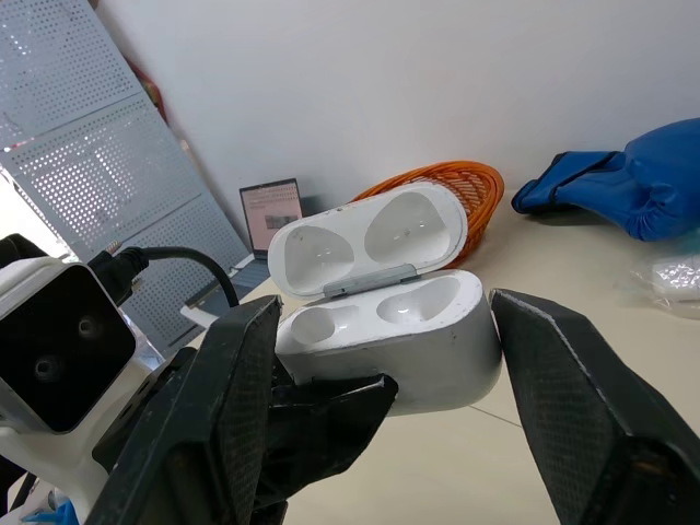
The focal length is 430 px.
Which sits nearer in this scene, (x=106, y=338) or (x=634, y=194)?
(x=106, y=338)

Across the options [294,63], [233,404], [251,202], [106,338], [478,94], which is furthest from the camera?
[251,202]

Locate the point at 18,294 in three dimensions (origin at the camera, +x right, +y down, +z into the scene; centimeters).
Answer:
(-9.9, 1.0, 12.7)

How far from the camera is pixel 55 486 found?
0.472ft

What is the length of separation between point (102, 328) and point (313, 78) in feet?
2.636

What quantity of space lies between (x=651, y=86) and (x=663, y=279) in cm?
24.5

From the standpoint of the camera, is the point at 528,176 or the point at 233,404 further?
the point at 528,176

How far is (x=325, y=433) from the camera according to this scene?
10.3cm

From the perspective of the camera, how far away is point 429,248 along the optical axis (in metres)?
0.118

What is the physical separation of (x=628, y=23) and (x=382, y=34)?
358 millimetres

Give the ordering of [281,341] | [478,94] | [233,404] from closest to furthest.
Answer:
1. [233,404]
2. [281,341]
3. [478,94]

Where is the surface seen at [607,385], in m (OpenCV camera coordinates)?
(0.038, 0.018, 0.062)

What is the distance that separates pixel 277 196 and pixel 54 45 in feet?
2.590

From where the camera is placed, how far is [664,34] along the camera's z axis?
1.517 ft

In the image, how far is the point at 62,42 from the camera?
1193mm

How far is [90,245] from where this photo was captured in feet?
4.261

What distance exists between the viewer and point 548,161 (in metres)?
0.627

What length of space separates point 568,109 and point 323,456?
609 millimetres

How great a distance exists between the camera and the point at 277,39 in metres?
0.854

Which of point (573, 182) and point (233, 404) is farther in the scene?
point (573, 182)

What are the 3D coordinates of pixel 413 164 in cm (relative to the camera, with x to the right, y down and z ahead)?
(12.0, -18.1, 80.0)

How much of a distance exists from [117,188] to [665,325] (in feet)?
4.609

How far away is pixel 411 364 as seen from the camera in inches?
3.78
